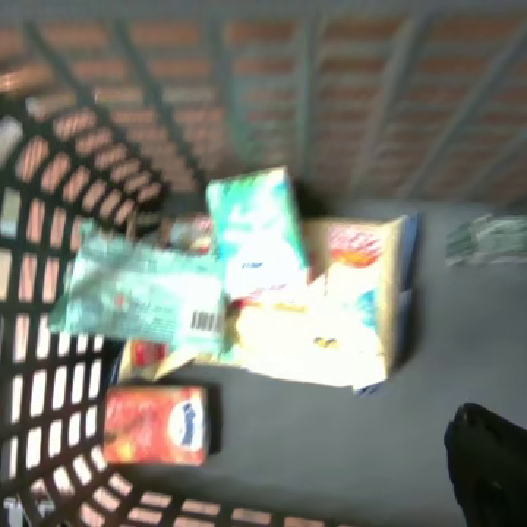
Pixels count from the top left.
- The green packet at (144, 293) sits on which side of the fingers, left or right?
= left
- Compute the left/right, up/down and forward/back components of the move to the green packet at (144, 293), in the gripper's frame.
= 4.4 cm left, 7.7 cm down, 19.1 cm forward
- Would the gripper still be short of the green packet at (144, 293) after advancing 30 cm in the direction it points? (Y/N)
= N
